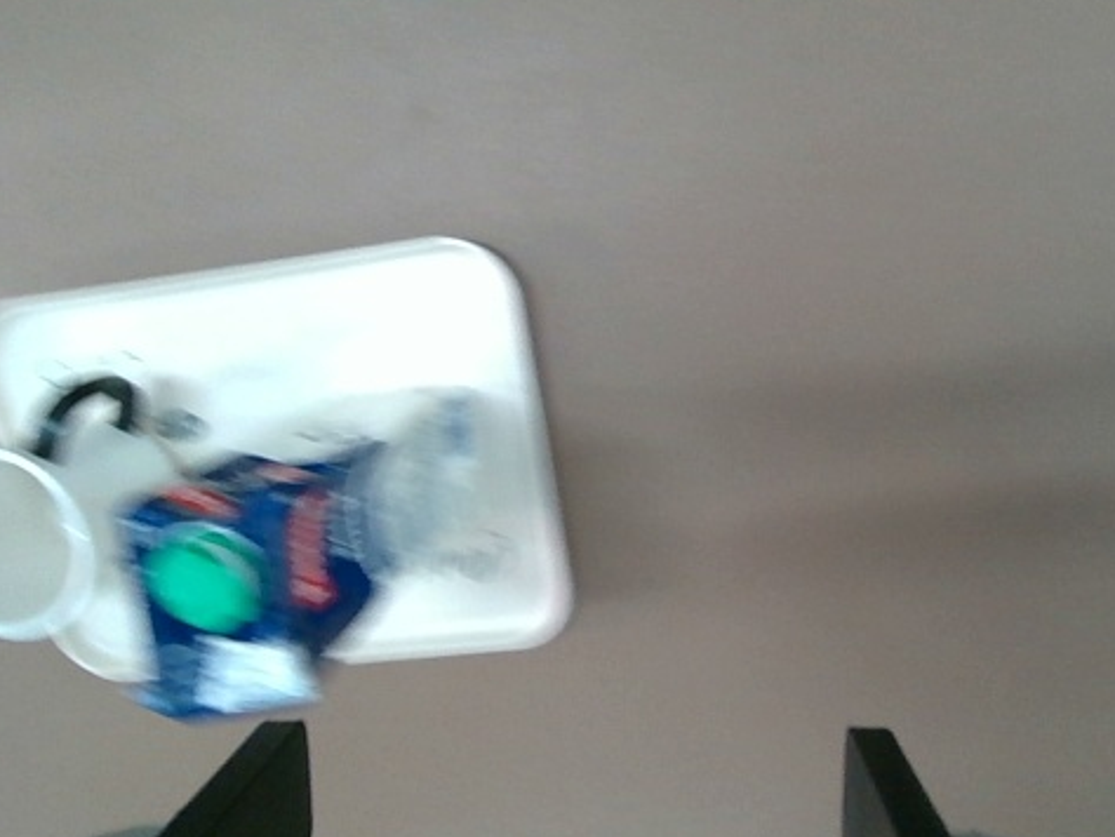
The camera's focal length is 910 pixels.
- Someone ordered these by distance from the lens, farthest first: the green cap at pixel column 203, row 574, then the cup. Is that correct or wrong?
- Wrong
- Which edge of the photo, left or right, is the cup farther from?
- Right
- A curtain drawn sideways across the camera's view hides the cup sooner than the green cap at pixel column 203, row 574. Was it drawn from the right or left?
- Left
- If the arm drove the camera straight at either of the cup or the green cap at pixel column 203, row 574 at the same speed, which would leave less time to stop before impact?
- The green cap
